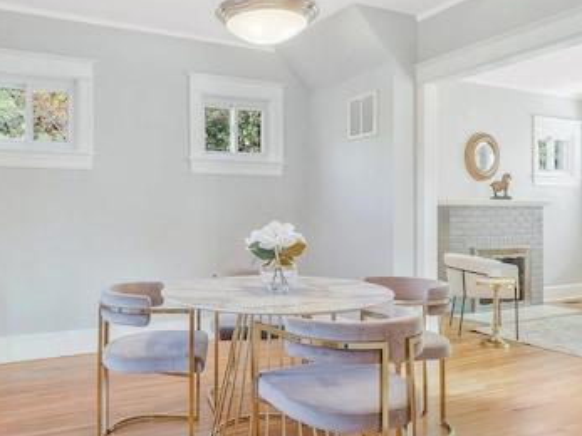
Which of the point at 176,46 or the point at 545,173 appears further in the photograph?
the point at 545,173

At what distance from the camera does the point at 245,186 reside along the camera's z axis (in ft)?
15.6

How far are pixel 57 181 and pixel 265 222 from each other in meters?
1.92

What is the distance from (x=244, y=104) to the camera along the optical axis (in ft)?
16.0

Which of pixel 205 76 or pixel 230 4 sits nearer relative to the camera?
pixel 230 4

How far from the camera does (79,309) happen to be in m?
3.93

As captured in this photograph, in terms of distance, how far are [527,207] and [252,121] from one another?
3.93 m

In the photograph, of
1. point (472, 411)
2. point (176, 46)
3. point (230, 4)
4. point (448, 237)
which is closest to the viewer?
point (230, 4)

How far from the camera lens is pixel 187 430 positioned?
261cm

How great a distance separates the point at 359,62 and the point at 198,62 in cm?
137

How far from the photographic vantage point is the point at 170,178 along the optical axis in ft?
14.3

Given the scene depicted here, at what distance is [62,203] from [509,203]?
516 cm

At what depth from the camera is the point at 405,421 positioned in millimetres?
1740

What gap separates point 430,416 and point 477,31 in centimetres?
269

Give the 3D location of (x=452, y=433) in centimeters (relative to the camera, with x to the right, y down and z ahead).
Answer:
(79, 109, 273)

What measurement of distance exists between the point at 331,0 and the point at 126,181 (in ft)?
6.94

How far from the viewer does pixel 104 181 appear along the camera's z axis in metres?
4.04

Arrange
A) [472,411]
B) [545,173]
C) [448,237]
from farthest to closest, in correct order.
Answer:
1. [545,173]
2. [448,237]
3. [472,411]

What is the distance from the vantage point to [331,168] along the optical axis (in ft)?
16.2

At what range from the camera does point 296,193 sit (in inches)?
200

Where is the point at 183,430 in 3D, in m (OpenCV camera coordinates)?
(-0.57, 1.11, 2.62)

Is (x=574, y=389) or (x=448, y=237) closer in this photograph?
(x=574, y=389)

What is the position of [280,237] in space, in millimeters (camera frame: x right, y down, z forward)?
(-57, 89, 2369)
